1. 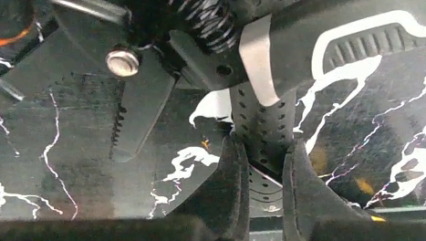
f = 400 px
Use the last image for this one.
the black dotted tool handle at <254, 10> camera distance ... 8.5 centimetres
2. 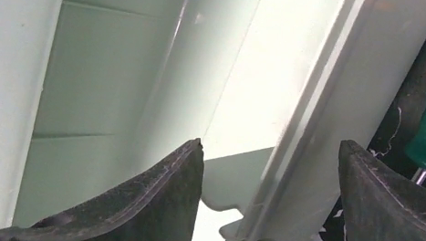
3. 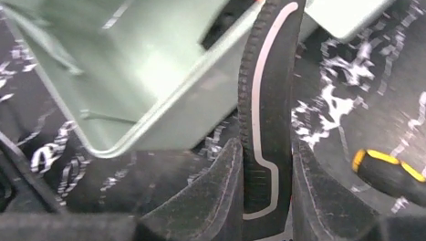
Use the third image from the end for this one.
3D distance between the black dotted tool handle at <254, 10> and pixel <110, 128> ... 7.5 centimetres
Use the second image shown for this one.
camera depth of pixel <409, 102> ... 19.5 centimetres
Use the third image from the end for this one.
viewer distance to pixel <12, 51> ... 11.3 centimetres
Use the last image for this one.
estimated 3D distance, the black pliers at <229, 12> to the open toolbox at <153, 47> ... 9.7 centimetres
